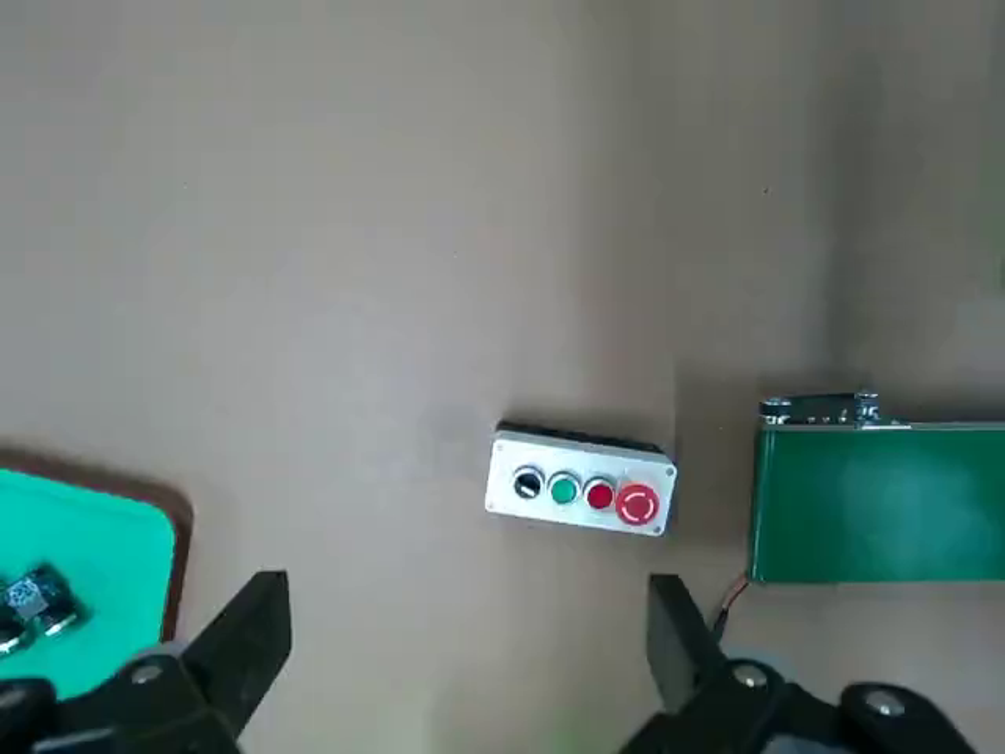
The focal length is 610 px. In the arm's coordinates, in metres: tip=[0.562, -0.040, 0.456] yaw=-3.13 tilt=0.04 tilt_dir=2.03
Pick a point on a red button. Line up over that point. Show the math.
Red button: at (636, 503)
Spot straight below the gripper: (496, 361)
Error right in the picture ≈ 0.125 m
Error up in the picture ≈ -0.117 m
Picture right, in the arm's axes = (cos(yaw), sin(yaw)) = (cos(-3.13), sin(-3.13)) = (-1.000, -0.012)
Picture up, in the arm's axes = (-sin(yaw), cos(yaw)) = (0.012, -1.000)
Move = error right × picture right + error up × picture up = 0.125 × (-1.000, -0.012) + (-0.117) × (0.012, -1.000) = (-0.126, 0.116) m
Goal = tip + move = (0.562, -0.040) + (-0.126, 0.116) = (0.436, 0.076) m
Length of the move = √((-0.126)² + 0.116²) = 0.171 m
Already lined up (within 0.02 m)? 0.171 ≥ 0.02, so no
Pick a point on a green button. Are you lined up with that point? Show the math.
Green button: at (562, 490)
Spot straight below the gripper: (496, 361)
Error right in the picture ≈ 0.060 m
Error up in the picture ≈ -0.110 m
Picture right, in the arm's axes = (cos(yaw), sin(yaw)) = (cos(-3.13), sin(-3.13)) = (-1.000, -0.012)
Picture up, in the arm's axes = (-sin(yaw), cos(yaw)) = (0.012, -1.000)
Move = error right × picture right + error up × picture up = 0.060 × (-1.000, -0.012) + (-0.110) × (0.012, -1.000) = (-0.061, 0.109) m
Goal = tip + move = (0.562, -0.040) + (-0.061, 0.109) = (0.501, 0.069) m
Length of the move = √((-0.061)² + 0.109²) = 0.125 m
Lined up (within 0.02 m)? 0.125 ≥ 0.02, so no
